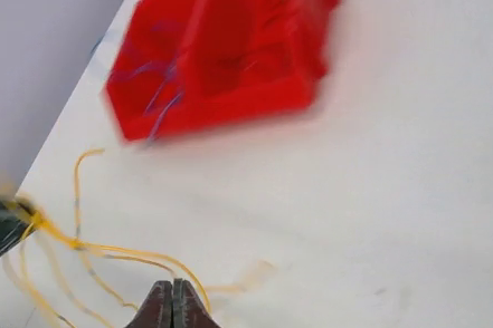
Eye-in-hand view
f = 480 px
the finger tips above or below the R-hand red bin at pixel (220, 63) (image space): below
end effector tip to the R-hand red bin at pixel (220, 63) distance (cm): 41
